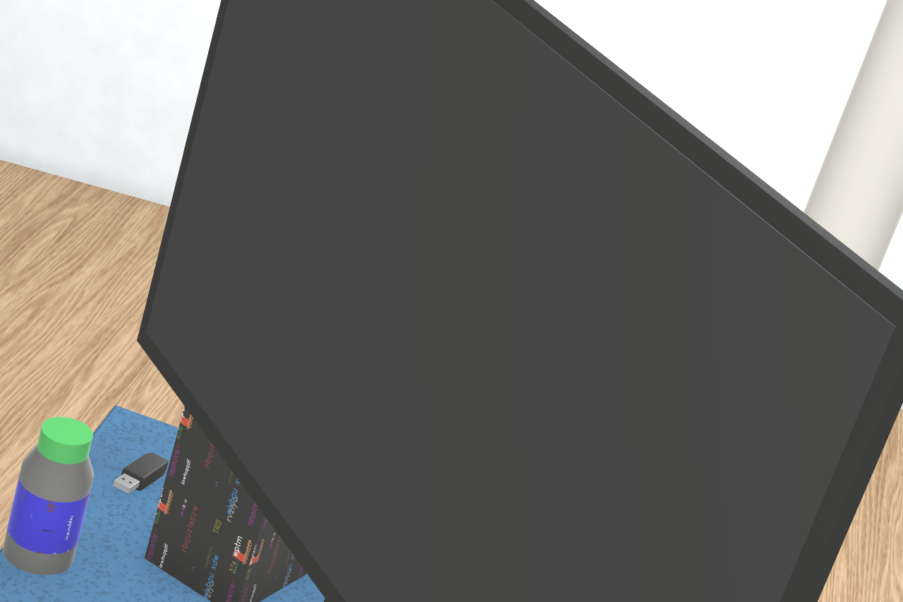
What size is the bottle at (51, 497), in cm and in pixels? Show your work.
Physical size ~ 9.5 cm
Opposite edges: (33, 573), (70, 418)
Size in pixels = sqrt((70 - 33)**2 + (573 - 418)**2) = 159 px
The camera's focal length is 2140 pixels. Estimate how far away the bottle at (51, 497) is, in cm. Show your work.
Distance = focal length * physical size / size in pixels = 2140 * 9.5 / 159 = 127.9 cm
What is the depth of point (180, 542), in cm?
128.1
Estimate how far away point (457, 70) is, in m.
0.96
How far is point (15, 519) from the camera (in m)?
1.25
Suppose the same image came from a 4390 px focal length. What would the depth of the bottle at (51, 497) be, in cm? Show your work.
Distance = focal length * physical size / size in pixels = 4390 * 9.5 / 159 = 262.3 cm
